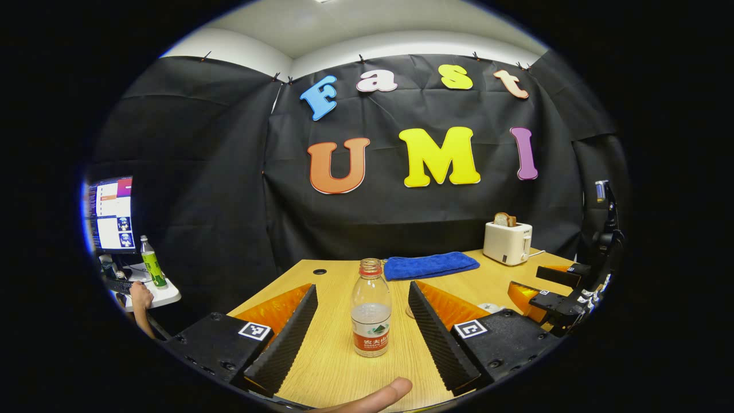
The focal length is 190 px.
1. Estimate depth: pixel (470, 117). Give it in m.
~0.649 m.
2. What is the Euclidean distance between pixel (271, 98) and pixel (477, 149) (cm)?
~114.4 cm.
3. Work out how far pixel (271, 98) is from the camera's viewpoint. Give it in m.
~0.784 m.
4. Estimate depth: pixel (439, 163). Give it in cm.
~67.6 cm.
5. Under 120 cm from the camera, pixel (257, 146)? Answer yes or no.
Yes.
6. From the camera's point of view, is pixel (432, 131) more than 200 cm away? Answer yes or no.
No.
